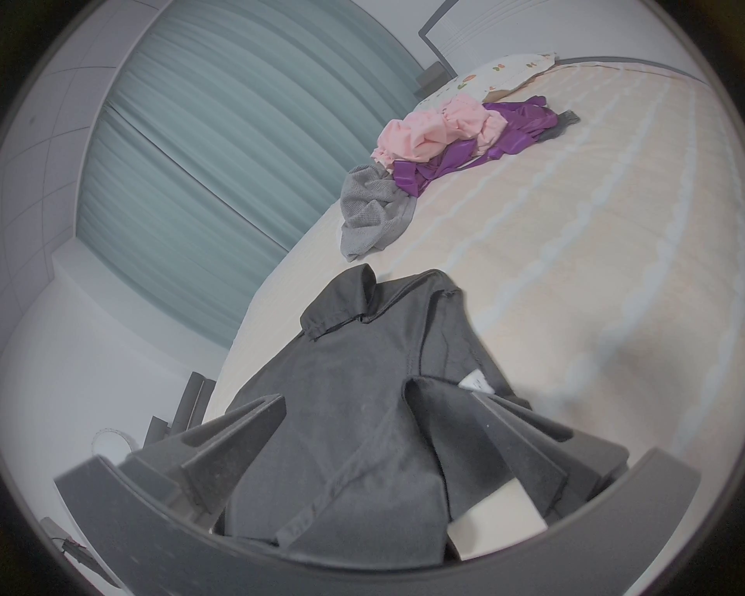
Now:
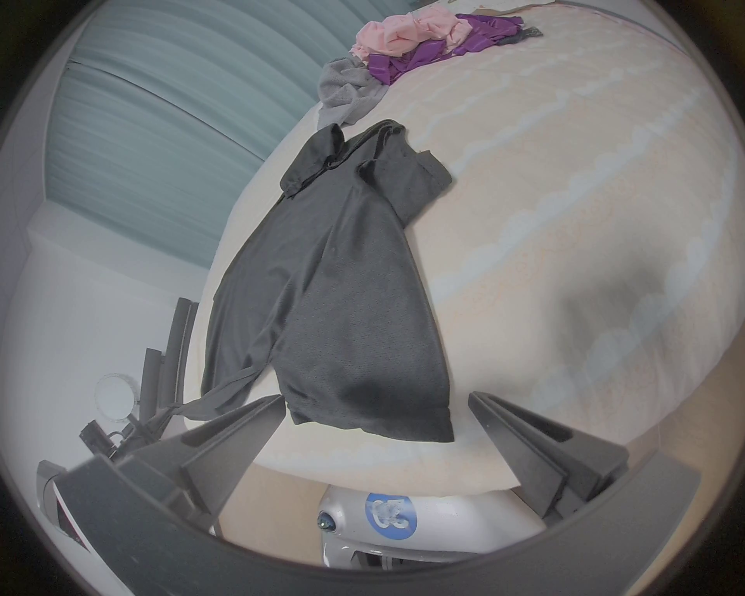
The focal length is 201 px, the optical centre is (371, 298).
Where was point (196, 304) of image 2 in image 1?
[210, 382]
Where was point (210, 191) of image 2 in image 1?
[231, 273]
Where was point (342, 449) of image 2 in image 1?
out of view
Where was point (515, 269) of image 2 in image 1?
out of view
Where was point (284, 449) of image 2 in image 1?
out of view
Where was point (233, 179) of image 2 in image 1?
[255, 265]
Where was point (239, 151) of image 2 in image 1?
[261, 239]
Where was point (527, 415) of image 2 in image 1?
on the gripper
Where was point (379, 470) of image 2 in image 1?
out of view
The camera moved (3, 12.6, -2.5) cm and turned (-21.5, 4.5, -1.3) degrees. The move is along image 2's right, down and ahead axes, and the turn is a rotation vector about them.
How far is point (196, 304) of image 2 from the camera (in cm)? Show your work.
Match in image 1: (210, 382)
Lens distortion: too large to triangulate
Depth ≈ 186.9 cm
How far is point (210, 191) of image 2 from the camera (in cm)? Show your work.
Match in image 1: (231, 273)
Lens distortion: too large to triangulate
Depth ≈ 131.0 cm
